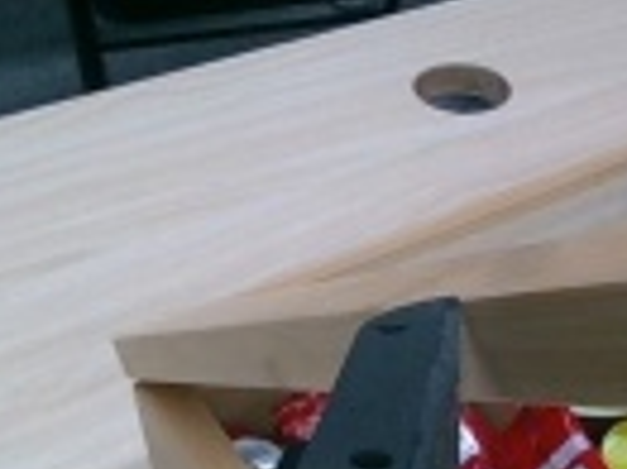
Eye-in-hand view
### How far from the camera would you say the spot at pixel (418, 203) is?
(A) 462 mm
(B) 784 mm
A

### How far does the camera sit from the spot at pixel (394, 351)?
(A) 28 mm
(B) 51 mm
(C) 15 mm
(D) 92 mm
D

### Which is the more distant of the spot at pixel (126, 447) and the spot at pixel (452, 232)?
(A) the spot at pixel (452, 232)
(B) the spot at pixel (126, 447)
B

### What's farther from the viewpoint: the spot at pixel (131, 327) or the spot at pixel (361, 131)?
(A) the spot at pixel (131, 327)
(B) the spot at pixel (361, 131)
B

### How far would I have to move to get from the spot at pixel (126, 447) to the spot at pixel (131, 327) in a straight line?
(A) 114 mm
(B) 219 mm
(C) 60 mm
C

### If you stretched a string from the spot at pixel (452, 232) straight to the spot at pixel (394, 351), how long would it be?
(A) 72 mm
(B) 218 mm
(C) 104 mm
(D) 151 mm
B

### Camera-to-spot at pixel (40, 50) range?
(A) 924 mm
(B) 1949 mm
B

